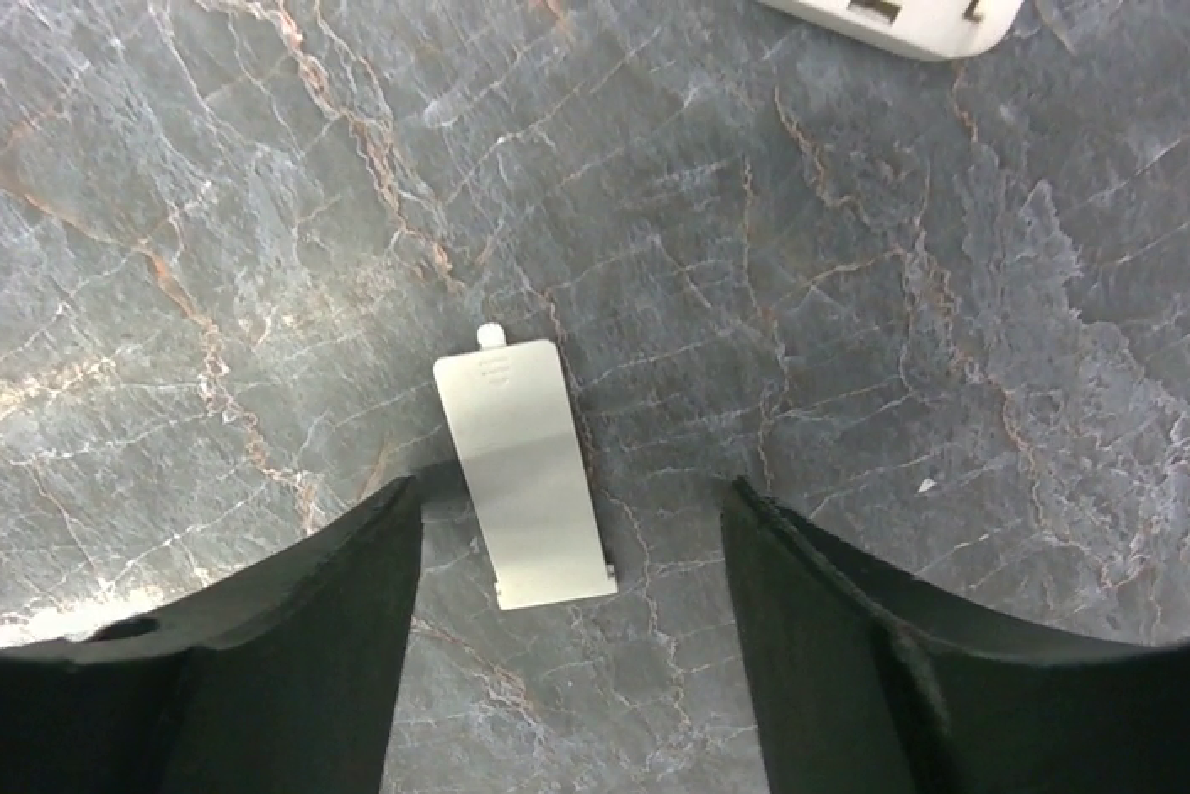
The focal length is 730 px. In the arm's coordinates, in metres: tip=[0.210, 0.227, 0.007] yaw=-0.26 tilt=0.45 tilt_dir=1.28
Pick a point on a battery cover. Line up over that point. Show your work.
Battery cover: at (525, 471)
Where the gripper would land: (571, 488)
Error right in the picture ≈ -0.010 m
Error up in the picture ≈ 0.005 m
Picture right, in the arm's axes = (cos(yaw), sin(yaw)) = (cos(-0.26), sin(-0.26)) = (0.966, -0.257)
Picture up, in the arm's axes = (-sin(yaw), cos(yaw)) = (0.257, 0.966)
Move = error right × picture right + error up × picture up = -0.010 × (0.966, -0.257) + 0.005 × (0.257, 0.966) = (-0.008, 0.007) m
Target = tip + move = (0.210, 0.227) + (-0.008, 0.007) = (0.202, 0.234) m
Distance to move = √((-0.008)² + 0.007²) = 0.011 m
Lined up before the move (within 0.02 m)? 0.011 < 0.02, so yes
